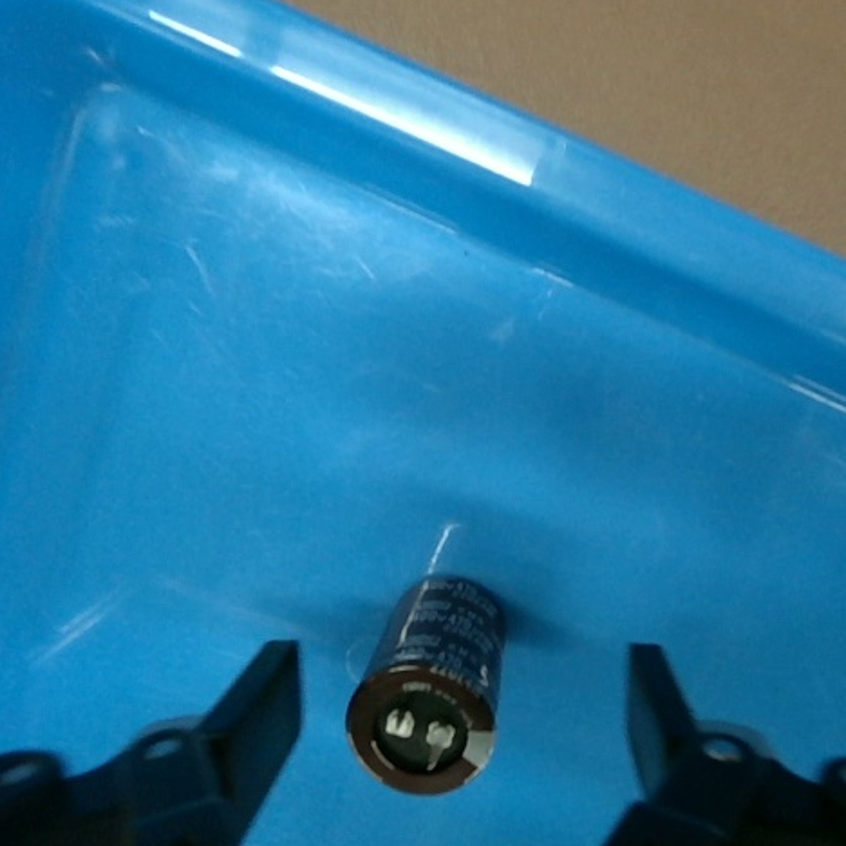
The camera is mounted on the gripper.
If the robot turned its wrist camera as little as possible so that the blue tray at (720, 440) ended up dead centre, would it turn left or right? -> right
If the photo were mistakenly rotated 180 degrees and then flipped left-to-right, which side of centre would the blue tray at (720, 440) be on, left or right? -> right
